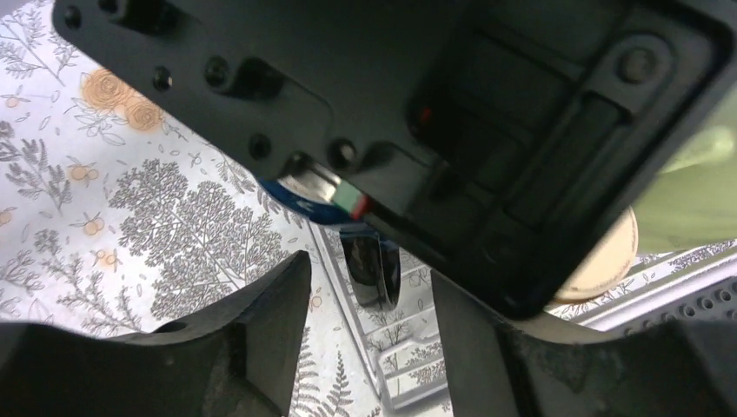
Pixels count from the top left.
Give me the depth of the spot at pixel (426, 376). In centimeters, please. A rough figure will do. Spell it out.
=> twenty-seven centimetres
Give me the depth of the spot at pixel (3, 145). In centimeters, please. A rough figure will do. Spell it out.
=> thirty centimetres
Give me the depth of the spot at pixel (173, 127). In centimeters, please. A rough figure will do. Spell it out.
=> thirty-one centimetres
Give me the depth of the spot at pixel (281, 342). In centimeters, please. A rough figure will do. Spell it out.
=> ten centimetres
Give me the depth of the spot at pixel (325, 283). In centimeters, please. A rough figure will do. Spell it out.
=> twenty-eight centimetres
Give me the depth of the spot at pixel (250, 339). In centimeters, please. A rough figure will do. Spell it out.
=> eight centimetres
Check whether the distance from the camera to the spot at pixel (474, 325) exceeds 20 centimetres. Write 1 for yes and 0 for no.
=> 0
